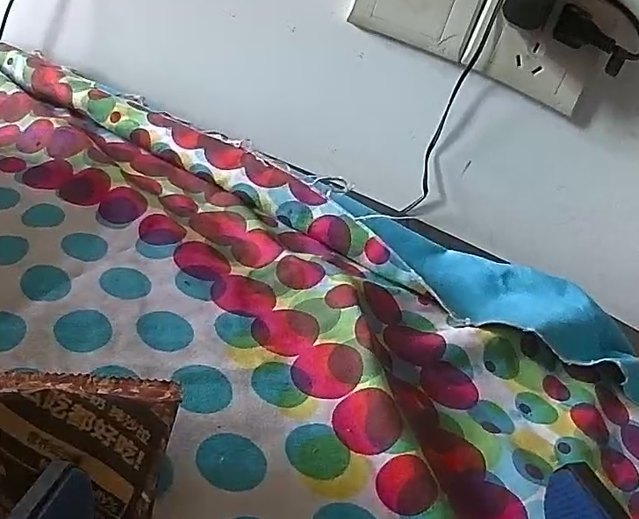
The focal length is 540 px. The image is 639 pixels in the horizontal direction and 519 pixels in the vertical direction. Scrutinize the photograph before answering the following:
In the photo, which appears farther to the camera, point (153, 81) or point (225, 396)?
point (153, 81)

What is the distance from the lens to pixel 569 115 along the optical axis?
0.331 m

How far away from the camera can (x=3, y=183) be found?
27.2 cm

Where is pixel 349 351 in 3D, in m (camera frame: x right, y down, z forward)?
(0.013, 0.039, 0.226)

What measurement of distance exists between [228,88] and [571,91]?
253mm

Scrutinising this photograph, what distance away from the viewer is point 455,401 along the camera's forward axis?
0.236 m

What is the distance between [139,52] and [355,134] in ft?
0.648

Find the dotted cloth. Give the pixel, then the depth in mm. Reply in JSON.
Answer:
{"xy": [232, 348], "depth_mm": 222}

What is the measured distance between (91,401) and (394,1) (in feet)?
1.036

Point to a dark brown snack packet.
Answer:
[3,505]

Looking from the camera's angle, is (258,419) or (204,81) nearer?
(258,419)

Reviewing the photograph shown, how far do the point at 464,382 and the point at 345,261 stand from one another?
95 millimetres

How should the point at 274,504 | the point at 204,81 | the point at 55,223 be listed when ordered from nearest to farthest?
the point at 274,504 < the point at 55,223 < the point at 204,81

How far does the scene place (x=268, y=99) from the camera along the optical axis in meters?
0.400

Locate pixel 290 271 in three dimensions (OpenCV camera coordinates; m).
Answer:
(-0.014, 0.006, 0.271)

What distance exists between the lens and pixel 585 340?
0.283 m

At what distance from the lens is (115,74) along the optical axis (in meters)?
0.430

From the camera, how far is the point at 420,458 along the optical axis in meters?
0.188

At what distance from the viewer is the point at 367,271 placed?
0.303 m
